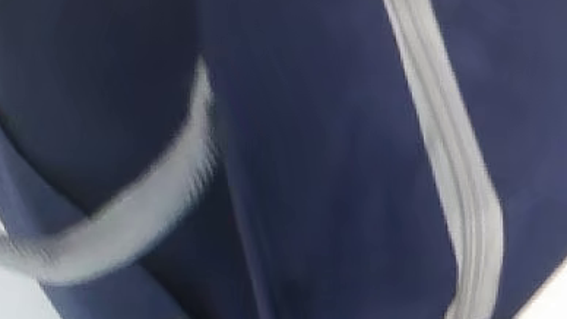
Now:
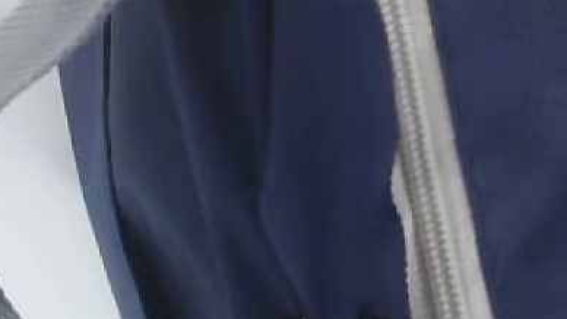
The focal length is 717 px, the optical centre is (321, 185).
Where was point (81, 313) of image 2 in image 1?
out of view
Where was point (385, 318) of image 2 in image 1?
moved
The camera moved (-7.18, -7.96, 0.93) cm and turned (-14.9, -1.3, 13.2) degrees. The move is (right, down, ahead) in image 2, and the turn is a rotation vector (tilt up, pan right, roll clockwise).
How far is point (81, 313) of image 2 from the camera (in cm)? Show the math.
In image 1: out of view, so can't triangulate
Depth by eye ≈ 32.0 cm
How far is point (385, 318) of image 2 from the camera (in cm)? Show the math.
In image 1: it moved, so can't triangulate
Depth by eye ≈ 11.3 cm
